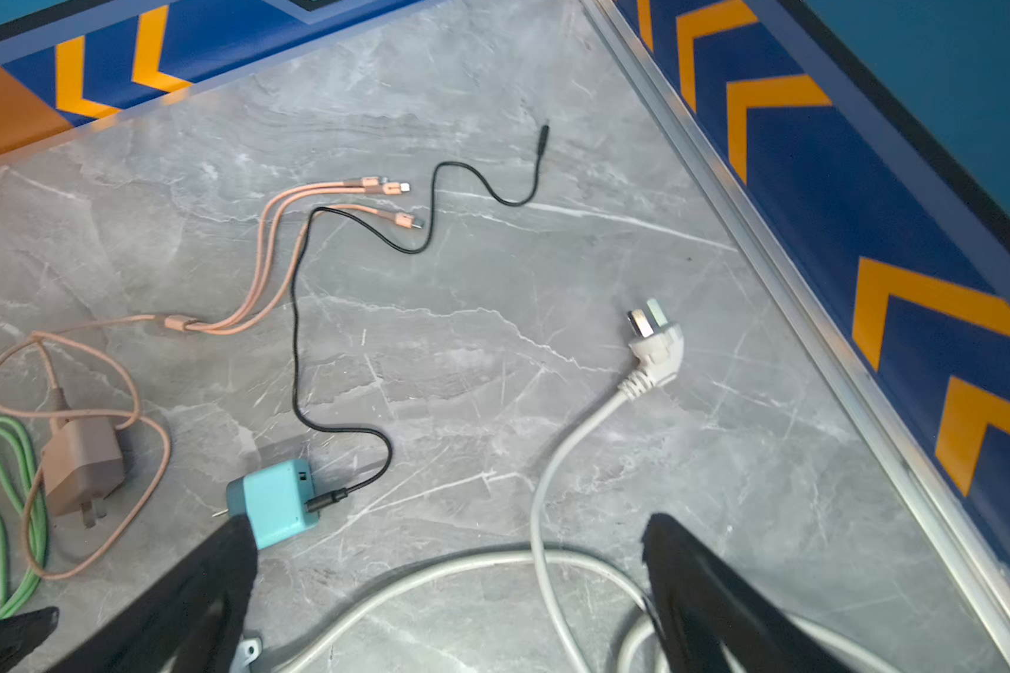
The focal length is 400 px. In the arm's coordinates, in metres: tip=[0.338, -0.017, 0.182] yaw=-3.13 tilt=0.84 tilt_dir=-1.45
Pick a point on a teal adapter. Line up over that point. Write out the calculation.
Teal adapter: pixel (270, 494)
Where the gripper would land: (483, 498)
Gap right in the image ≈ -0.129 m
Gap up in the image ≈ 0.001 m
Image right, in the arm's axes = (cos(yaw), sin(yaw)) = (cos(-3.13), sin(-3.13)) = (-1.000, -0.012)
Image up, in the arm's axes = (-sin(yaw), cos(yaw)) = (0.012, -1.000)
Move = gap right · image right + gap up · image up = -0.129 · (-1.000, -0.012) + 0.001 · (0.012, -1.000) = (0.129, 0.001) m
New position = tip + move = (0.338, -0.017) + (0.129, 0.001) = (0.467, -0.016) m
Distance to move = √(0.129² + 0.001²) = 0.129 m
Lined up before moving (within 0.02 m)? 0.129 ≥ 0.02, so no
